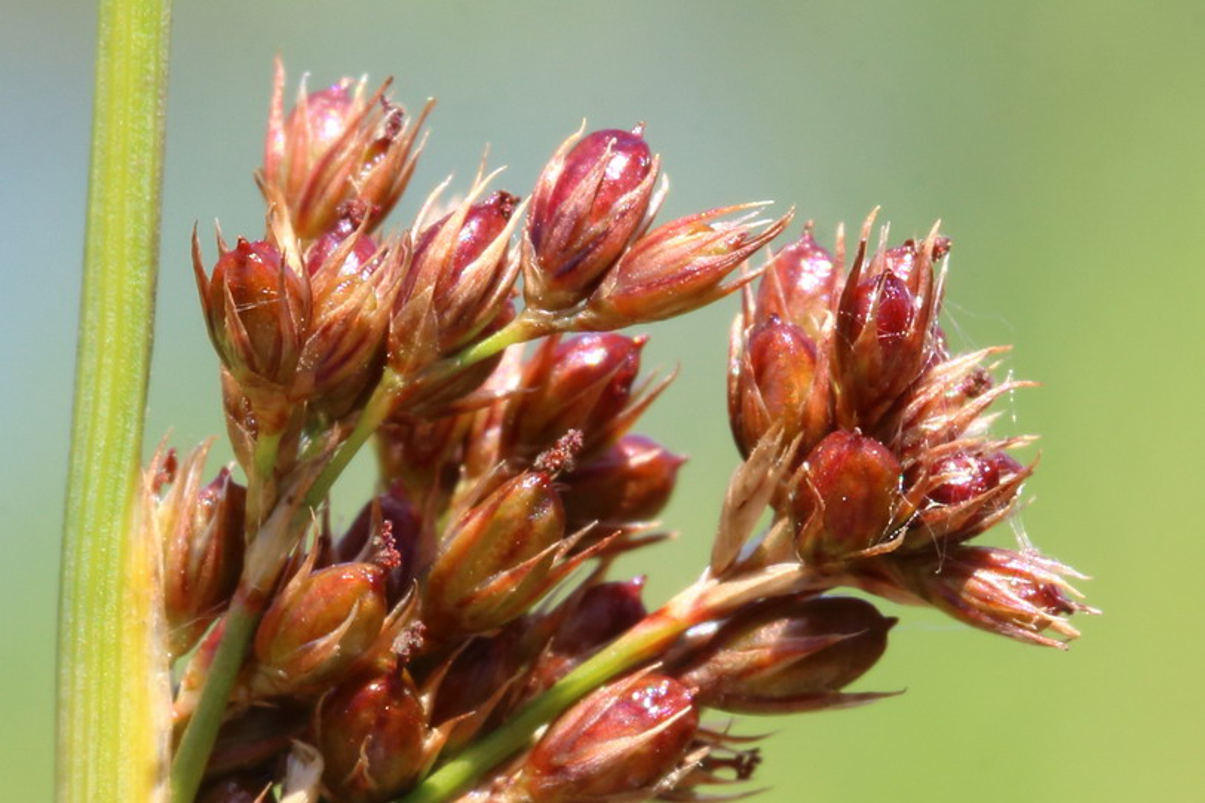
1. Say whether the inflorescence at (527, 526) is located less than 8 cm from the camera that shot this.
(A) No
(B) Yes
B
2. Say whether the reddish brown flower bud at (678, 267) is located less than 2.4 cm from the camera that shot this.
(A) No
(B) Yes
A
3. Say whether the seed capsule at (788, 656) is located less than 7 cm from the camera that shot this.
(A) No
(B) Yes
B
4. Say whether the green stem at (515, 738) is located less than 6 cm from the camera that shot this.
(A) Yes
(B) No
A
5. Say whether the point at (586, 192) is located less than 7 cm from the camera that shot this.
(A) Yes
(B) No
A
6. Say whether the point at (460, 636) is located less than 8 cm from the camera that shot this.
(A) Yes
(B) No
A
